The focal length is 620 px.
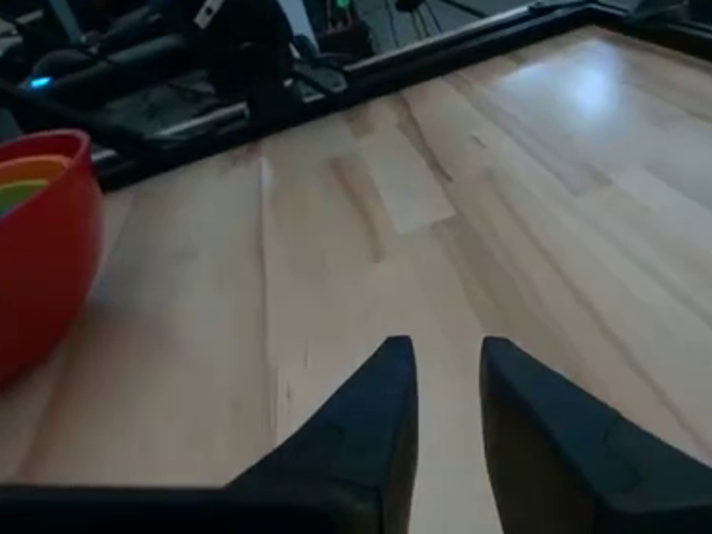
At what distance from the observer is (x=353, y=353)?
321 millimetres

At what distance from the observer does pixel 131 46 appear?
1047 mm

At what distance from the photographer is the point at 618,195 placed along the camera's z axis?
0.37m

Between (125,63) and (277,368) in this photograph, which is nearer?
(277,368)

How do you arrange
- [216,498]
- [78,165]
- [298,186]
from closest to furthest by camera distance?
1. [216,498]
2. [78,165]
3. [298,186]

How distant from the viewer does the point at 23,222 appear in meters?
0.34

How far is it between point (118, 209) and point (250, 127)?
16.1 centimetres

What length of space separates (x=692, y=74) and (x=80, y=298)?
0.49 meters

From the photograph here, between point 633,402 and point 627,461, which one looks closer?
point 627,461

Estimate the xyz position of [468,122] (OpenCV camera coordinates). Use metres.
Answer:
(0.100, -0.128, 0.537)

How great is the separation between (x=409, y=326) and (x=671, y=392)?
0.427ft

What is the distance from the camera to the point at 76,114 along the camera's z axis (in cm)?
63.4

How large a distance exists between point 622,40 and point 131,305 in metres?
0.51

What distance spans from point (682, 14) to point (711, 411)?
15.50 inches

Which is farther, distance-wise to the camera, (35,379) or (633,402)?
(35,379)

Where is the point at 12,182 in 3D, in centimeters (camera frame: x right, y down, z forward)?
(-26.3, -6.5, 47.8)

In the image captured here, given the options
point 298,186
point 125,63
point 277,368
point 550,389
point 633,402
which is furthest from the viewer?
point 125,63

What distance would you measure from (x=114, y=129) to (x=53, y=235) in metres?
0.32

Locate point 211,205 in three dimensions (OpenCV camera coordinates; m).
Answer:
(-0.127, -0.054, 0.546)

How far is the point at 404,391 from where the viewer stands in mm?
83

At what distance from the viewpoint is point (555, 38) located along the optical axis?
0.65m

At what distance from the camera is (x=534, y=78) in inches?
22.58

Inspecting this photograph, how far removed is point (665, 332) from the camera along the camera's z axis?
0.27 meters
